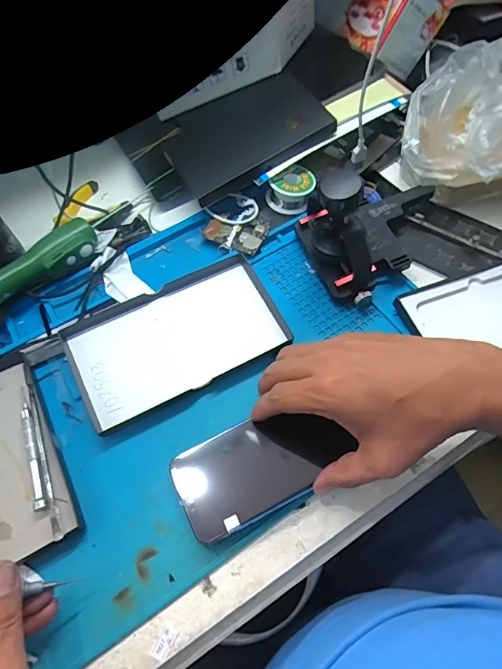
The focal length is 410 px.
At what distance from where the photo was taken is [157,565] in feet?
1.042

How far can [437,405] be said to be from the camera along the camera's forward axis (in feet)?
0.848

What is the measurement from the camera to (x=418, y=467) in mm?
349

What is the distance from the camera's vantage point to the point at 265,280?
0.445 meters

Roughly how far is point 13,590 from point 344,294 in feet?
1.143

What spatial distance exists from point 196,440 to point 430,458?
0.199m

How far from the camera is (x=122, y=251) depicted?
1.515 feet

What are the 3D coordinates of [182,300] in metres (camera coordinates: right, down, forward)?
(-0.070, -0.034, 0.423)

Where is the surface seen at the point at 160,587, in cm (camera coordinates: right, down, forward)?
(-6.8, 18.9, 31.1)

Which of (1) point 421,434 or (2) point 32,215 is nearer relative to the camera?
(1) point 421,434

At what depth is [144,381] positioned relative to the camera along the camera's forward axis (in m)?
0.390

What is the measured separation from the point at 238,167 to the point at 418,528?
44.6cm

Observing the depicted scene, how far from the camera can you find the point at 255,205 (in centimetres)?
48.4

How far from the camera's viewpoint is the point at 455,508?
1.522 ft

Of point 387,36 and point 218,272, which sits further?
point 387,36

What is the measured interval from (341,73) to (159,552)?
630mm

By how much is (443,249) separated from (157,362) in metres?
0.328

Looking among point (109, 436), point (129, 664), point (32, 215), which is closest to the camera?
point (129, 664)

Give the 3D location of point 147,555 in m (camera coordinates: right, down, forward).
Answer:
(-0.080, 0.171, 0.321)

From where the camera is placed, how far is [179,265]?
46.6 centimetres

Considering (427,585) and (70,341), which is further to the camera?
(427,585)

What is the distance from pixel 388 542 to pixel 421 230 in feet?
1.156

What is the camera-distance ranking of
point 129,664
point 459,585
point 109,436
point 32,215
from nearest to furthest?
1. point 129,664
2. point 109,436
3. point 459,585
4. point 32,215
